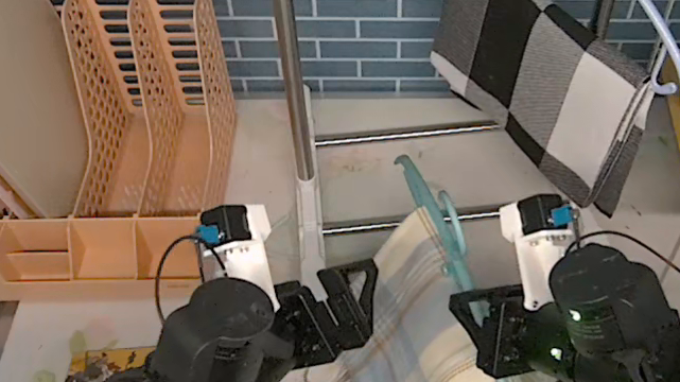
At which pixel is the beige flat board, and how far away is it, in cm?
(13, 104), 100.5 cm
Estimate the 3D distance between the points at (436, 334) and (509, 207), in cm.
20.5
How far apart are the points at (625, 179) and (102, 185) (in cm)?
69.7
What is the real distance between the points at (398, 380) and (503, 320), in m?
0.284
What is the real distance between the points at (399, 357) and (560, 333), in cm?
29.6
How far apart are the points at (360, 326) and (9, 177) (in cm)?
53.7
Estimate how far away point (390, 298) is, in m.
0.879
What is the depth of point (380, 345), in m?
0.885
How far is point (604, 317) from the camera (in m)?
0.521
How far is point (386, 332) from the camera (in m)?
0.886
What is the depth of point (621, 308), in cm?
51.1
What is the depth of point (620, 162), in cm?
91.9
